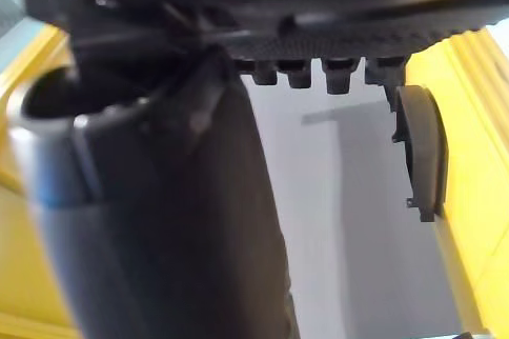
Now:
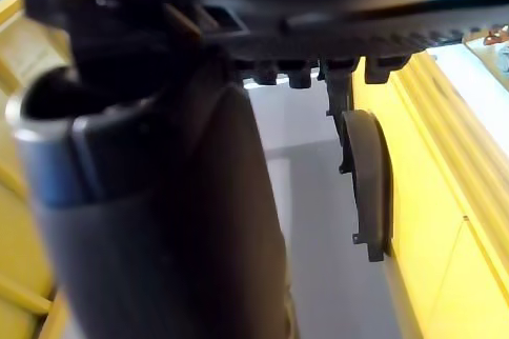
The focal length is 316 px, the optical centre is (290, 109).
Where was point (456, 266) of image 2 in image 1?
out of view
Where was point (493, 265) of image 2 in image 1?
out of view
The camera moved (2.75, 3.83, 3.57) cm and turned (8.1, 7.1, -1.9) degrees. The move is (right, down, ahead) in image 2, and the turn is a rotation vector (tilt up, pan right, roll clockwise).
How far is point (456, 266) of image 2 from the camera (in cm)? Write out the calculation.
Same point in image 1: out of view, so can't triangulate
Depth by eye ≈ 21.0 cm
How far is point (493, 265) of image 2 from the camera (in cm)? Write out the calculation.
Same point in image 1: out of view, so can't triangulate
Depth by eye ≈ 15.9 cm
